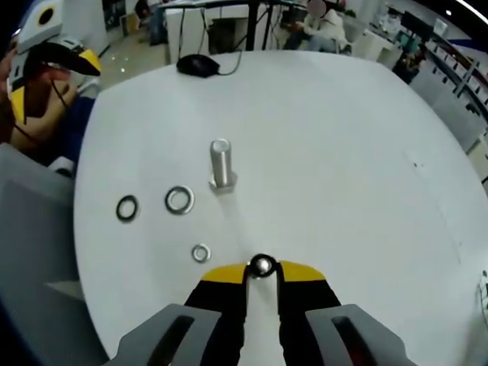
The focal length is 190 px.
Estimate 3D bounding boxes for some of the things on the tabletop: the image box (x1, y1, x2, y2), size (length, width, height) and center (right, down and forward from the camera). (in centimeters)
1. silver metal bolt: [210, 138, 237, 194]; [2.9, 1.8, 6.7]; [-2.4, -1.4, 18.8] cm

